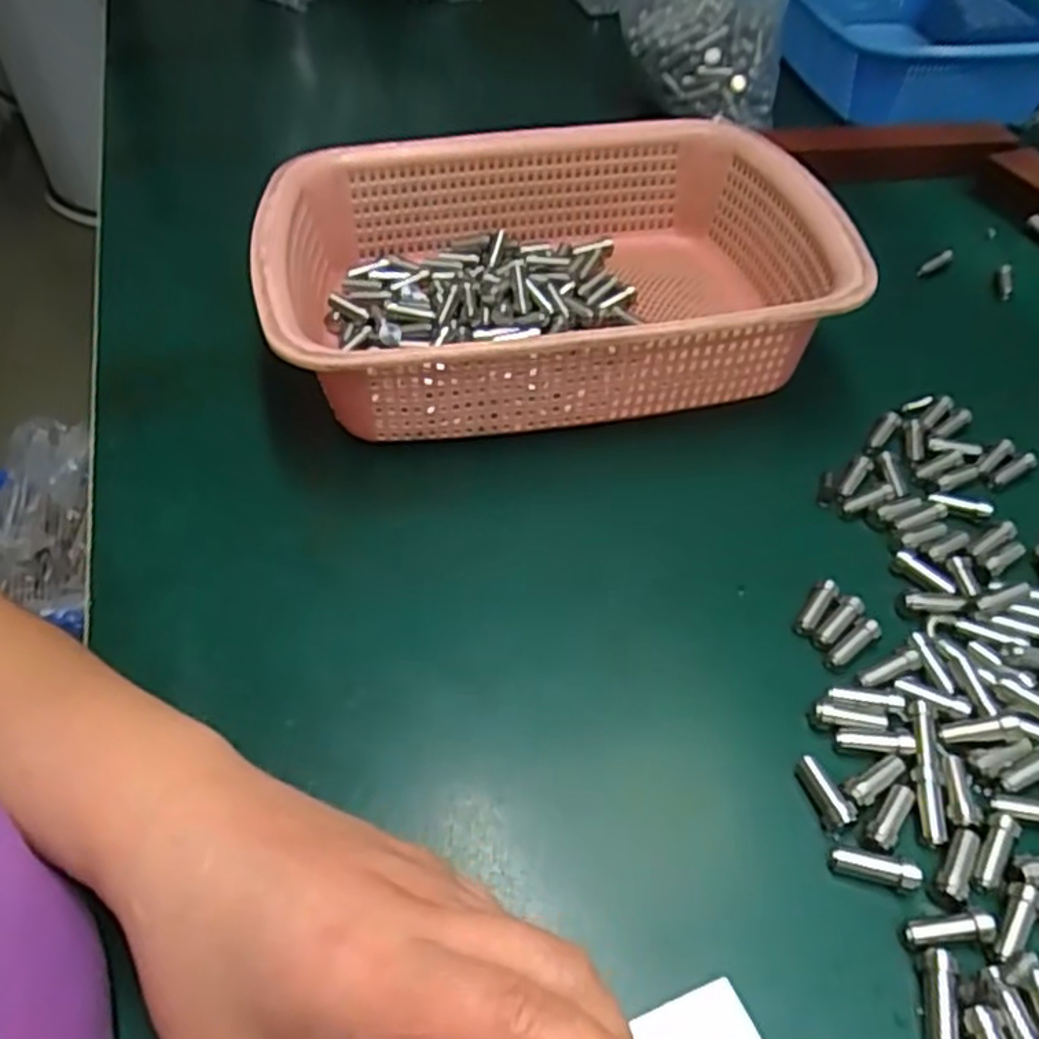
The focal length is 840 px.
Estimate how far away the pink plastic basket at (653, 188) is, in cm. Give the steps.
Endpoints: (257, 305), (870, 250)
Physical size ≈ 36.1 cm
Size in pixels = √((870 − 257)² + (305 − 250)²) = 615 px
Distance = focal length × physical size ÷ size in pixels = 840 × 36.1 ÷ 615 = 49.3 cm
